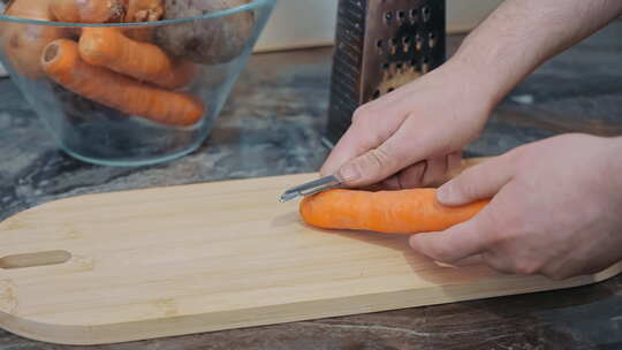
1. Distance of the orange carrot near (385,210) from the lens (centimetres)? Roughly is fine. Number only.
88
2. How far does the orange carrot near (385,210) sit from the surface at (264,129) (centimetres)? Roughly is fine. Number only.
28
3. So how far away from us is the vegetable peeler in this picture (centimetres)? Roughly is fine. Number only.
90
4. Depth reading at the surface at (264,129) (centimetres)? Roughly is fine. Number only.
113
5. Between the vegetable peeler near (311,188) and the surface at (89,267), how far is it (centimetres)? Roughly is fine. Number only.
19
6. Give me the range from the camera to the surface at (180,157). Report lengths in centimetres. Roughly is fine. Number only.
106
7. Would the surface at (89,267) be more than 100 cm from the camera in this shot? Answer yes or no.
No.
